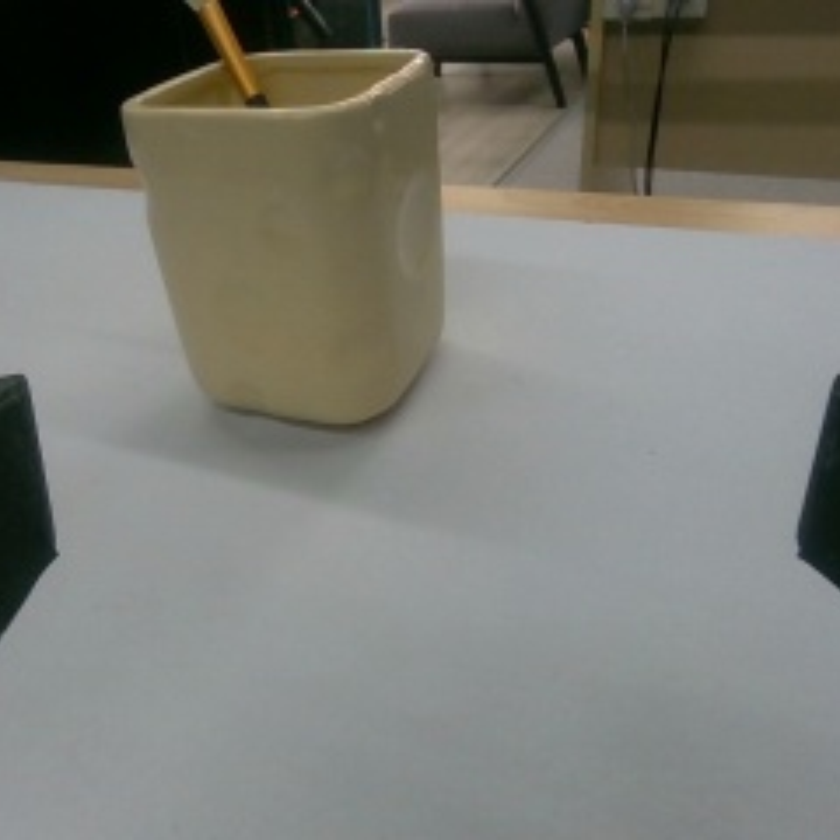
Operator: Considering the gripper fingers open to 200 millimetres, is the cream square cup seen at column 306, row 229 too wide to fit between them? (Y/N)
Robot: N
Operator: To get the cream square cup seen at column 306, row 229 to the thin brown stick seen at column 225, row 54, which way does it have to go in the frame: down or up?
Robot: up
